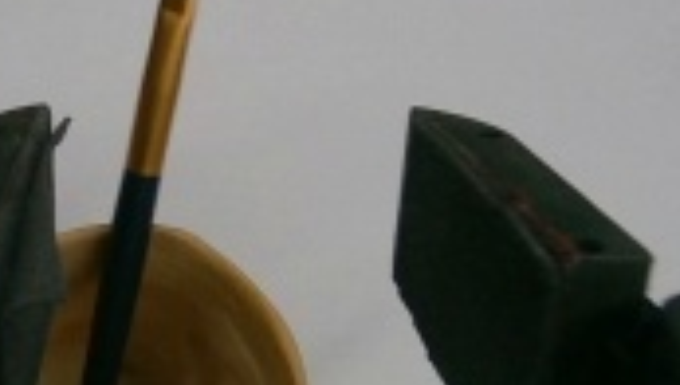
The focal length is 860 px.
Measure how much further back the spot at pixel (237,53) is relative to the brush at (135,214). Tell me briefly.
Roughly 5.8 inches farther from the camera.

Which one is more distant from the lens: the spot at pixel (222,261) or the spot at pixel (670,127)? Tell me briefly.
Looks like the spot at pixel (670,127).

If I'm looking through this camera, how far away is the spot at pixel (147,296)? Tell me briefly.
Roughly 7.2 inches from the viewpoint.

How far would I have to move to get from the brush at (135,214) to the spot at pixel (72,135) in a straight line? Tell me briefly.
My estimate is 4.7 inches.

How far off is the spot at pixel (72,135) from whoever took this picture? Tell me briefly.
Looks like 10.4 inches.

Let me know the depth of the spot at pixel (461,347). Tell me briefly.
It's about 3.8 inches away.

How far does the spot at pixel (678,92) lie from the point of view of this shot? Tell me briefly.
Maybe 14.0 inches.

